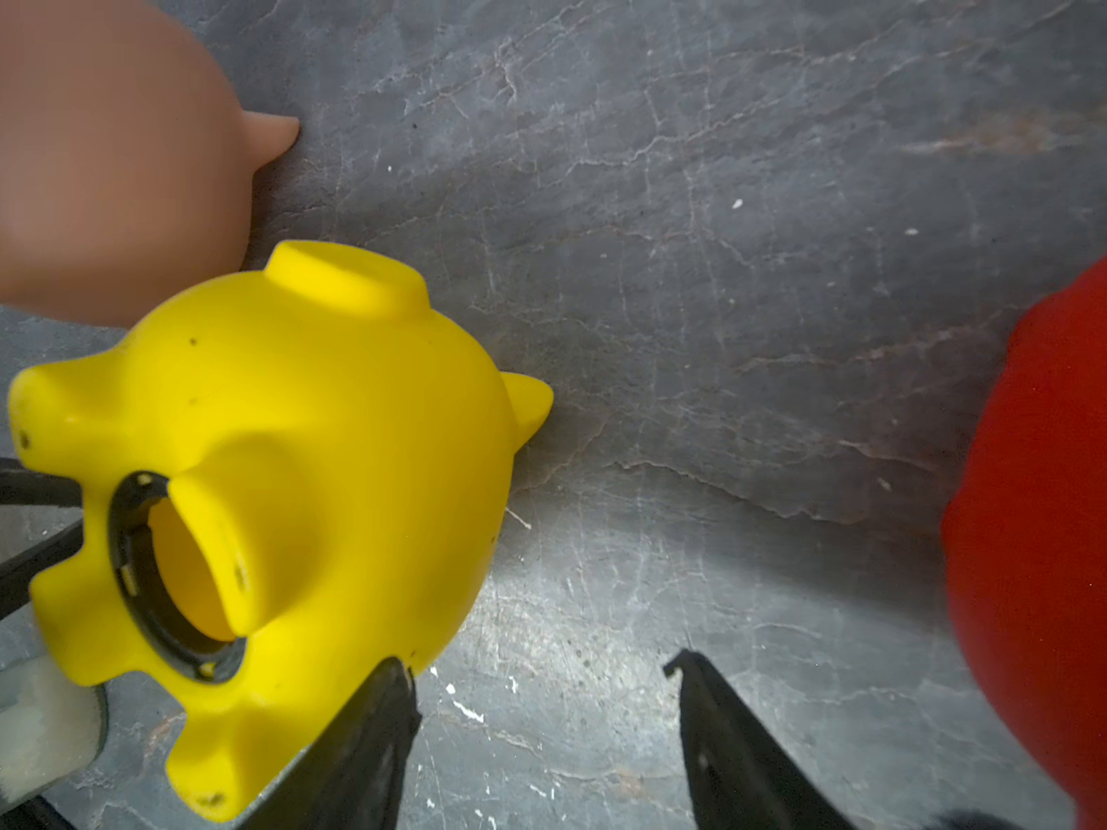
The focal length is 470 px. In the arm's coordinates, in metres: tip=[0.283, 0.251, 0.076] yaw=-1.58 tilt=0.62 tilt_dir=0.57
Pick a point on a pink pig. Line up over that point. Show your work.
Pink pig: pixel (70, 164)
Where the gripper would land: (616, 581)
Offset right in the image ≈ -0.147 m
Offset up in the image ≈ 0.122 m
Image right, in the arm's axes = (cos(yaw), sin(yaw)) = (cos(-1.58), sin(-1.58)) = (-0.009, -1.000)
Image up, in the arm's axes = (-sin(yaw), cos(yaw)) = (1.000, -0.009)
Move = offset right × image right + offset up × image up = -0.147 × (-0.009, -1.000) + 0.122 × (1.000, -0.009) = (0.123, 0.146) m
New position = tip + move = (0.283, 0.251) + (0.123, 0.146) = (0.406, 0.397) m
Distance to move = √(0.123² + 0.146²) = 0.191 m
Lined up already (within 0.02 m)? 0.191 ≥ 0.02, so no
